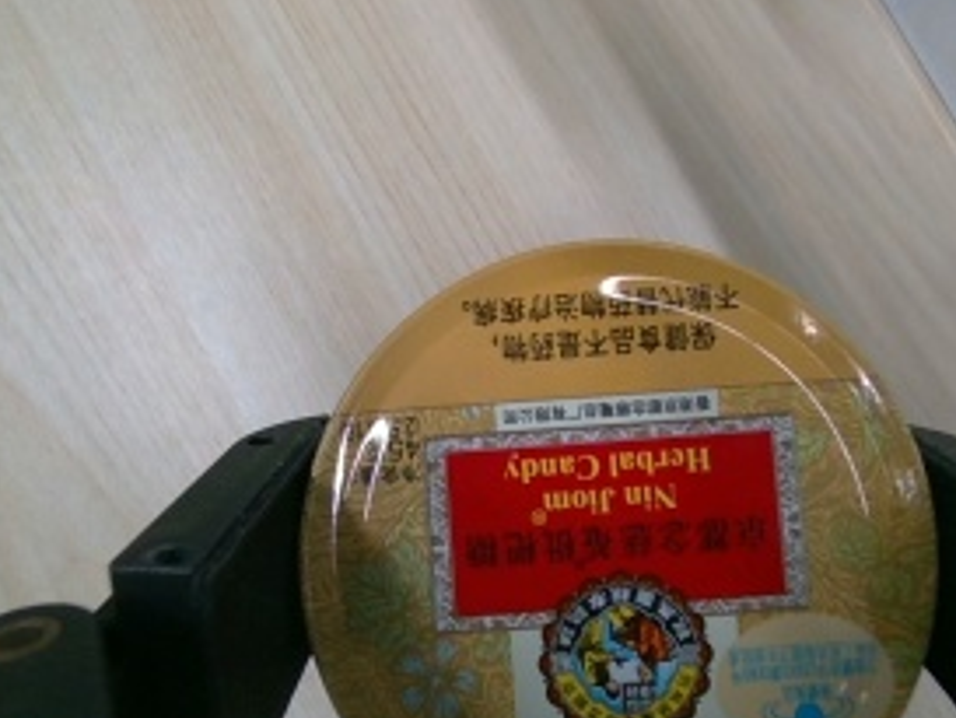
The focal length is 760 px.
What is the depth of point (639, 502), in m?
0.073
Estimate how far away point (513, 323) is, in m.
0.074
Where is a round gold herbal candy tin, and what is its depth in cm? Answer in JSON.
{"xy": [618, 537], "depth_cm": 7.3}
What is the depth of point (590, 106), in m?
0.131
